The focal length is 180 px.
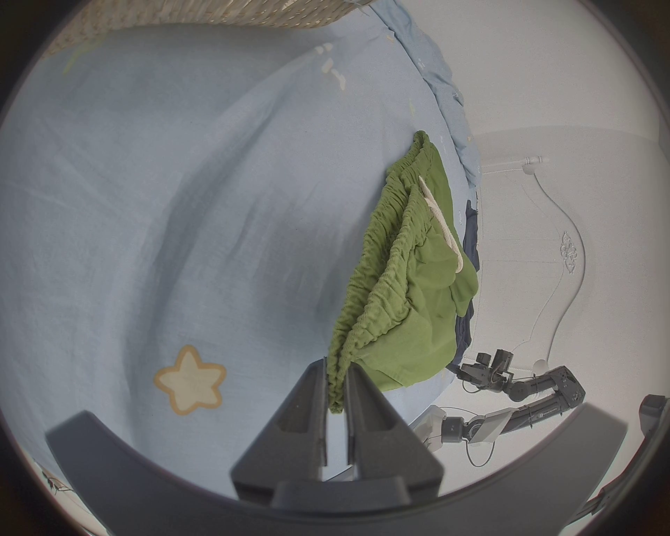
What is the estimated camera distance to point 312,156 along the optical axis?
10.7cm

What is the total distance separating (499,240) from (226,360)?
124.6 centimetres

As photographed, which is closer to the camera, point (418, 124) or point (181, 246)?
point (181, 246)

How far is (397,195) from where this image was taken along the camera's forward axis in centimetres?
15.5

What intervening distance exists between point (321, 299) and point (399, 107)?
28.6 centimetres

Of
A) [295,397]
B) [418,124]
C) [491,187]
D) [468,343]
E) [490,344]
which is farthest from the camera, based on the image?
[491,187]

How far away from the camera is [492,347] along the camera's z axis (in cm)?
66.4

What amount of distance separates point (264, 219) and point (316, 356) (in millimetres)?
95

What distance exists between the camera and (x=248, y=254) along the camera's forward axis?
3.34 inches

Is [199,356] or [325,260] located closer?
[199,356]

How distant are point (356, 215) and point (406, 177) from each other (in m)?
0.084

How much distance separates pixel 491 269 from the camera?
794 millimetres

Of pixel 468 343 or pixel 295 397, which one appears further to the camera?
pixel 468 343

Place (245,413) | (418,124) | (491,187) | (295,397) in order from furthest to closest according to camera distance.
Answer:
(491,187)
(418,124)
(245,413)
(295,397)

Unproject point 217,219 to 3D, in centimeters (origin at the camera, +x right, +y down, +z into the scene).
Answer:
(-5.4, -2.2, 7.3)

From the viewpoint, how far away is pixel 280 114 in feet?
0.285

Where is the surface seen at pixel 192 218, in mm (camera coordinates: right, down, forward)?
(-61, -21, 64)

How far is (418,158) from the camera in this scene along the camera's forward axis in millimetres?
196

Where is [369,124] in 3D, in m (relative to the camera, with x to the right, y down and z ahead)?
(0.035, -0.144, 0.150)

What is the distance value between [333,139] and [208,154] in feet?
0.294

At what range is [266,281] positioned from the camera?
9.2 cm

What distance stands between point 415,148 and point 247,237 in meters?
0.252

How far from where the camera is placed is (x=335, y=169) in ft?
0.400
